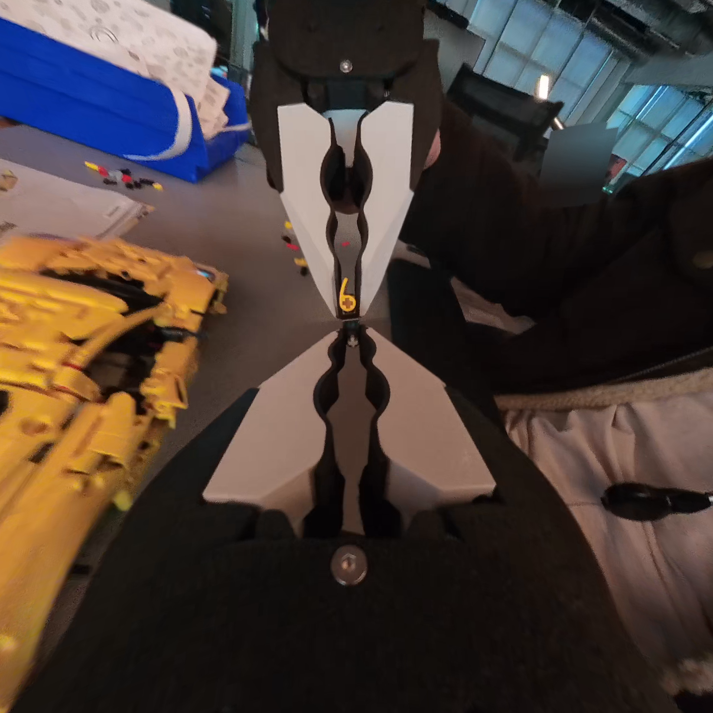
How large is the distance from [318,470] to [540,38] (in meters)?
7.41

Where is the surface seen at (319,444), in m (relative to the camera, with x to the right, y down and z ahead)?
(-0.009, 0.022, 0.075)

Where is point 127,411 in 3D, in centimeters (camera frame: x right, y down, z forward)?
(-10.8, 2.6, 14.1)

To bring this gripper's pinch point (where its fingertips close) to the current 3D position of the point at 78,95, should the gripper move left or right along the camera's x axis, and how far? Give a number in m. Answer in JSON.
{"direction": "left", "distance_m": 0.326}

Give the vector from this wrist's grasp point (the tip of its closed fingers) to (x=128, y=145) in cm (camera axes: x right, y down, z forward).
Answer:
(-29.7, -26.0, 23.7)

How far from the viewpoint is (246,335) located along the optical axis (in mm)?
263

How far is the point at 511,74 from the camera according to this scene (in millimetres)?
4993

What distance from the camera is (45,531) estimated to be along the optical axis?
105 mm

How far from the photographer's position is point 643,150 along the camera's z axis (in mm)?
4911

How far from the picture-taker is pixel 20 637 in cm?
9.3

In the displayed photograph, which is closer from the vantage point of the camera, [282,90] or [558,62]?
[282,90]

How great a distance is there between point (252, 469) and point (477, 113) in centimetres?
145.3

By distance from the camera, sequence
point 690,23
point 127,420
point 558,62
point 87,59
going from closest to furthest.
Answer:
point 127,420 → point 87,59 → point 690,23 → point 558,62

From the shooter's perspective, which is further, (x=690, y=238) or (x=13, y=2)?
(x=13, y=2)

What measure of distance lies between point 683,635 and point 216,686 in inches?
11.22

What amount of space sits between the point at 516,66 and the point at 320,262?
285.18 inches

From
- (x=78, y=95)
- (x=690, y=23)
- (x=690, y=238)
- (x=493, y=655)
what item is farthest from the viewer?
(x=690, y=23)

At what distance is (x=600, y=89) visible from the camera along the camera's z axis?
16.088ft

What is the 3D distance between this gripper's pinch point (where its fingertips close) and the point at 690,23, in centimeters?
689.1

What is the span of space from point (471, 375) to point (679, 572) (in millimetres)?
185

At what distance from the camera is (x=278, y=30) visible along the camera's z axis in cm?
13.8

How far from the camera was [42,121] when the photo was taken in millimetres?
375

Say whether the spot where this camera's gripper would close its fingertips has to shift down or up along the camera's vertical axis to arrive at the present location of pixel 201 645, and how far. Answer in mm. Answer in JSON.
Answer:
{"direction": "down", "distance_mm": 54}

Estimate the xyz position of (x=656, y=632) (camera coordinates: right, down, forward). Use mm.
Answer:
(185, 171, 185)

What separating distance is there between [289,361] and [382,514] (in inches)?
5.53

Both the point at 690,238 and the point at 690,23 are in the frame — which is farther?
the point at 690,23

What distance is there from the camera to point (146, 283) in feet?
0.70
